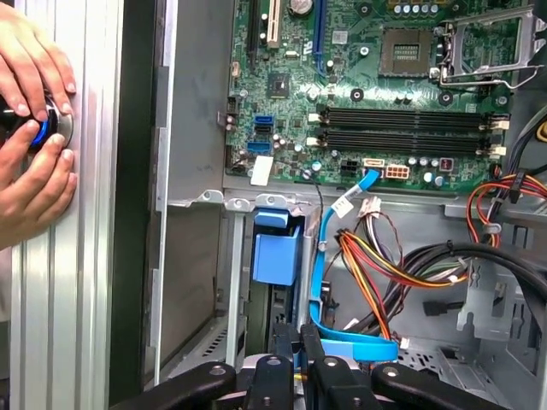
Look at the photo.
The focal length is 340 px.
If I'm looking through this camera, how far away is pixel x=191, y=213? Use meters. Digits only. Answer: 0.279
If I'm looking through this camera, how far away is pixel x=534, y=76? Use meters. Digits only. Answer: 0.259
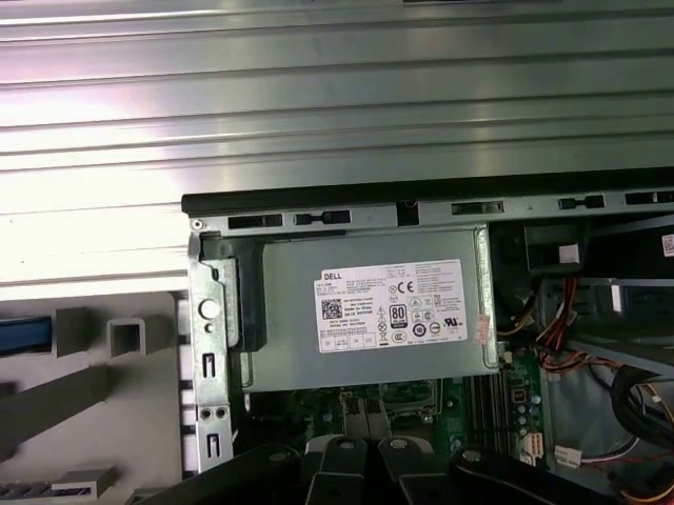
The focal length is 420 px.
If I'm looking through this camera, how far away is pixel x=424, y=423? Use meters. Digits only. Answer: 0.351
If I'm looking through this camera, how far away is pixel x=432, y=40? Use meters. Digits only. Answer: 0.388
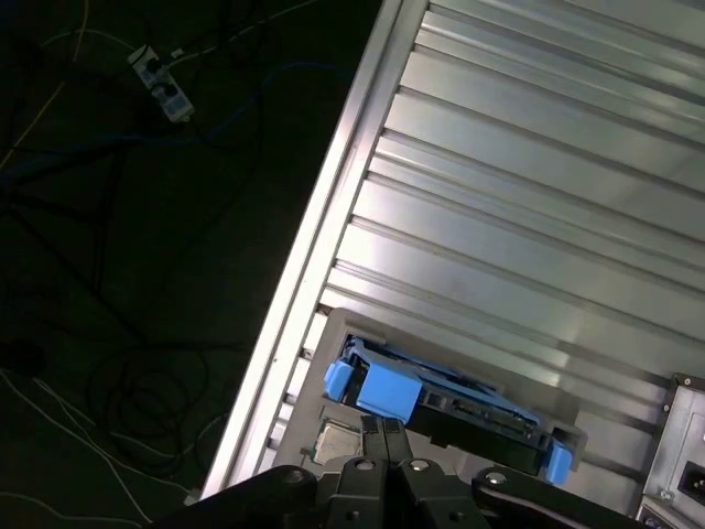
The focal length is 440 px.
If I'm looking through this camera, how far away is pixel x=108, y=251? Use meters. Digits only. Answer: 1.206
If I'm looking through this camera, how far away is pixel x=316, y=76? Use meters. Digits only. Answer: 1.234
